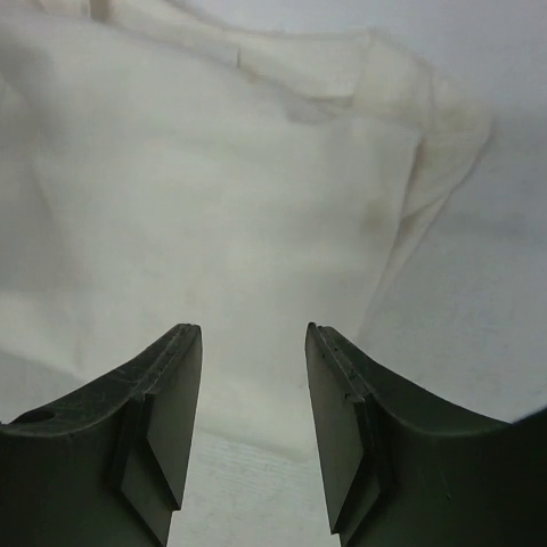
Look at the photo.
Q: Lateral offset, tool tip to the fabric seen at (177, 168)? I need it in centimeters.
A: 4.1 to the left
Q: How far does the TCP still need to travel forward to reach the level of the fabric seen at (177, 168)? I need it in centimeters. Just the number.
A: 12.9
